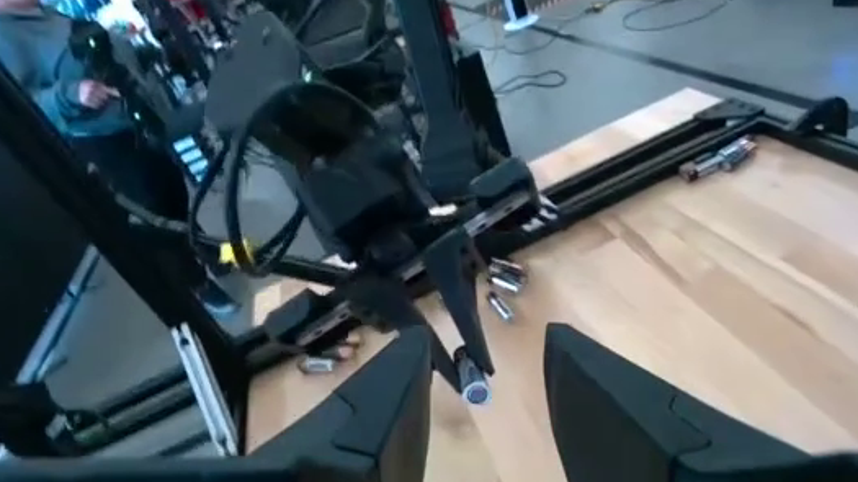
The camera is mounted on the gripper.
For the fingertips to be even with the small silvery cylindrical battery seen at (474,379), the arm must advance 14.5 cm.
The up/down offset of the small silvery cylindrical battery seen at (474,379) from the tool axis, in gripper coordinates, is 10.1 cm down.
